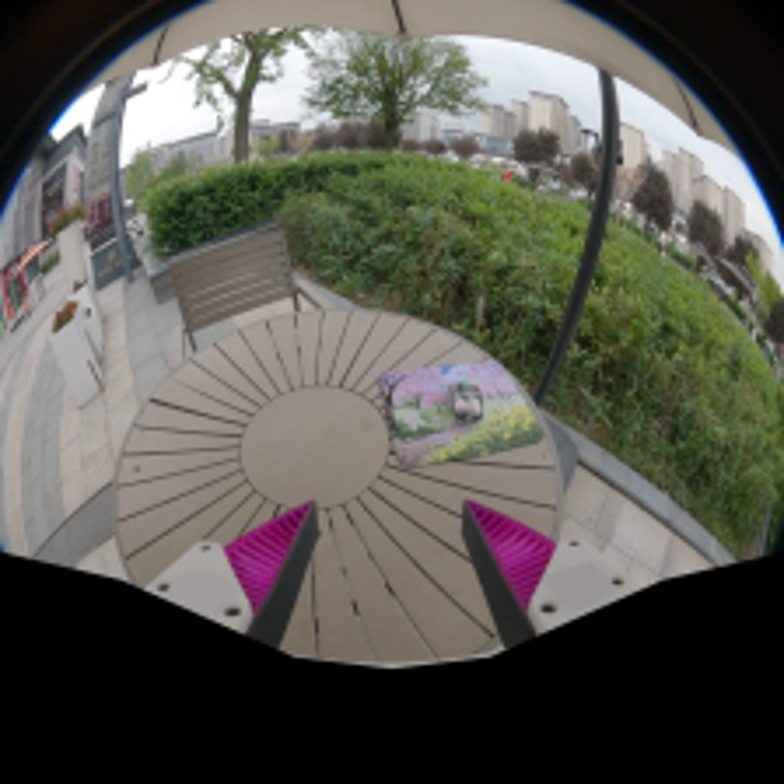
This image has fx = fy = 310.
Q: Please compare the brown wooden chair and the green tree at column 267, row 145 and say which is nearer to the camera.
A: the brown wooden chair
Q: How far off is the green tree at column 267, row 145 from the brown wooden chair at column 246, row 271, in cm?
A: 500.2 cm
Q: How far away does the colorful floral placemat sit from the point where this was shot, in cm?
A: 51.2 cm
